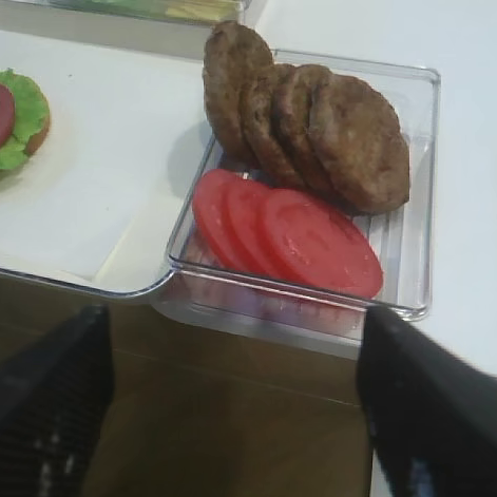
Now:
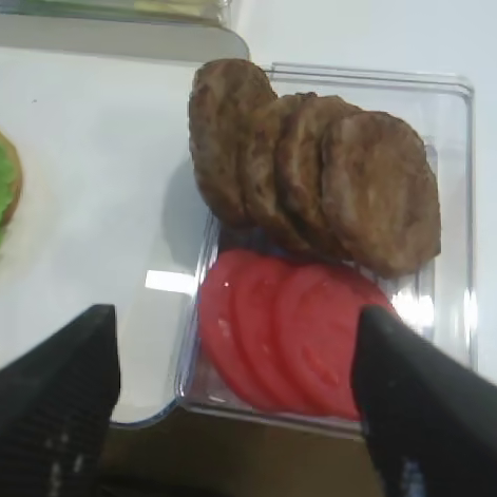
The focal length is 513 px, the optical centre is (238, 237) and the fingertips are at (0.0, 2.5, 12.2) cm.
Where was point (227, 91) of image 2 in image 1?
[238, 42]
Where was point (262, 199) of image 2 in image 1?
[258, 124]
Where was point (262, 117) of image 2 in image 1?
[264, 70]
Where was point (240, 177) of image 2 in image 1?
[241, 108]
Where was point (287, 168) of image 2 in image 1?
[282, 101]
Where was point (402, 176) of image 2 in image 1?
[378, 133]
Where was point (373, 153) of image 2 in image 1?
[354, 107]
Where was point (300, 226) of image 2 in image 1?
[288, 152]
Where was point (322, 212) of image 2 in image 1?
[308, 138]
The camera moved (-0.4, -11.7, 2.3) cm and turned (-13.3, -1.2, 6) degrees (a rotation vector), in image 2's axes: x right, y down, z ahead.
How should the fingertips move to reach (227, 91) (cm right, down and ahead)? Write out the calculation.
In image 1: (238, 42)
Lens distortion: small
With the camera's turn undone = (238, 42) rotated by (13.3, 1.2, -6) degrees = (220, -110)
Disparity in y = -110 - 91 = -201 px
Pixels from centre = -110 - 237 = -347 px
Depth = (focal length * move down - pixels from centre * move ahead) / disparity = (513 * (-11.7) - (-347) * 2.3) / (-201) = (-6002.1 - (-798.1)) / (-201) = -5204 / (-201) = 25.9 cm
Right of the camera = (x - centre x) * depth / focal length = (227 - 238) * 25.9 / 513 = -0.6 cm
Down from the camera = (y - centre y) * depth / focal length = (91 - 237) * 25.9 / 513 = -7.4 cm
Offset = (right, down, depth) - fingertips = (-0.6, -7.4, 25.9) - (0.0, 2.5, 12.2) = (-0.6, -9.9, 13.7) cm
If I closed now, would that point be between the fingertips? no
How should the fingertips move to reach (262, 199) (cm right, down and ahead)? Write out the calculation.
In image 1: (258, 124)
Lens distortion: small
With the camera's turn undone = (258, 124) rotated by (13.3, 1.2, -6) degrees = (251, -12)
Disparity in y = -12 - 199 = -211 px
Pixels from centre = -12 - 237 = -249 px
Depth = (focal length * move down - pixels from centre * move ahead) / disparity = (513 * (-11.7) - (-249) * 2.3) / (-211) = (-6002.1 - (-572.7)) / (-211) = -5429.4 / (-211) = 25.7 cm
Right of the camera = (x - centre x) * depth / focal length = (262 - 238) * 25.7 / 513 = 1.2 cm
Down from the camera = (y - centre y) * depth / focal length = (199 - 237) * 25.7 / 513 = -1.9 cm
Offset = (right, down, depth) - fingertips = (1.2, -1.9, 25.7) - (0.0, 2.5, 12.2) = (1.2, -4.4, 13.5) cm
If I closed now, would that point be between the fingertips? no
